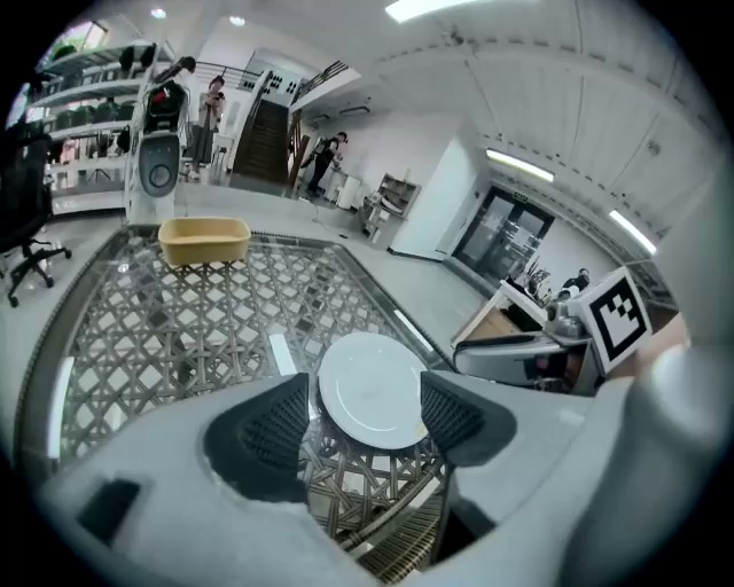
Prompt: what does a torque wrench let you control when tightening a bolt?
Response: how much torque is applied

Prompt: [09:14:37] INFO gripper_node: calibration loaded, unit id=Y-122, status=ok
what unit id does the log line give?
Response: the unit id in the log is Y-122.

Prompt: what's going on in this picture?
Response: a gripper is reaching over a glass-topped woven table with a white plate and a yellow container on it, in a bright room with a few people in the background.

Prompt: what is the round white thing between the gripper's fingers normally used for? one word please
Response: eating

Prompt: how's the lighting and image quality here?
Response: it's brightly lit but a bit soft, with strong fisheye distortion and dark corners.

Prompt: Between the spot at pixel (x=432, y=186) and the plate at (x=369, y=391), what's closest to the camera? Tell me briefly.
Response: The plate at (x=369, y=391), I think.

